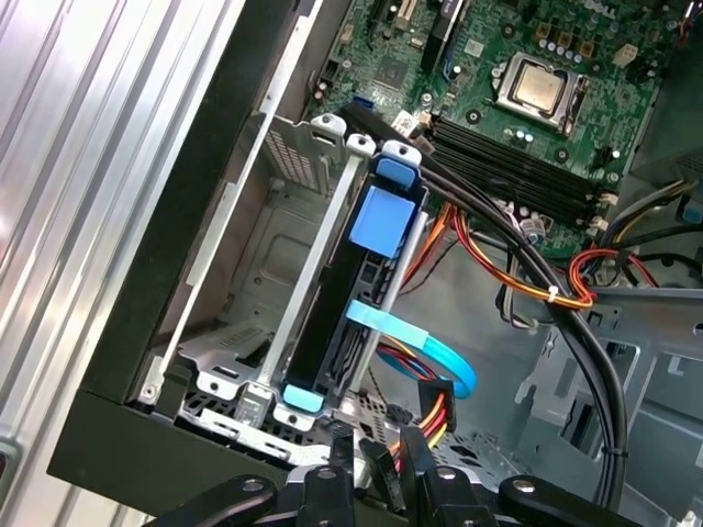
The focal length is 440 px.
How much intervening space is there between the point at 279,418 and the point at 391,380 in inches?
6.79

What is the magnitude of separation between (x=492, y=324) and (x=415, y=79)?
201 mm

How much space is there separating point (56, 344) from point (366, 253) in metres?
0.288

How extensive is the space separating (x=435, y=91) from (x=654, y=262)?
22.2cm

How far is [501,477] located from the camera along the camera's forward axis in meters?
0.270

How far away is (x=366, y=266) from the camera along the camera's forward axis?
0.193 metres

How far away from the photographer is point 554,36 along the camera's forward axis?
33.7 centimetres

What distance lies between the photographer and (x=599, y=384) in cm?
22.7

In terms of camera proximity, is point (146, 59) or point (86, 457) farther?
point (146, 59)

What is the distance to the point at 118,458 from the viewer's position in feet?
0.545

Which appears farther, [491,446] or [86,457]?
[491,446]

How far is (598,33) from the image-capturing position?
339mm

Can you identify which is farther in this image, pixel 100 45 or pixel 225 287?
pixel 100 45

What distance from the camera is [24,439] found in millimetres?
335

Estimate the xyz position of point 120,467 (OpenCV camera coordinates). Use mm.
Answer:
(-90, 77, 166)

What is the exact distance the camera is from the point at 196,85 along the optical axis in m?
0.347

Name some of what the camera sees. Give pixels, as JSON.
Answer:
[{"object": "blue flat cable", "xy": [441, 356]}]

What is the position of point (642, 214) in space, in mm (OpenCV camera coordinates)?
(222, -41, 328)
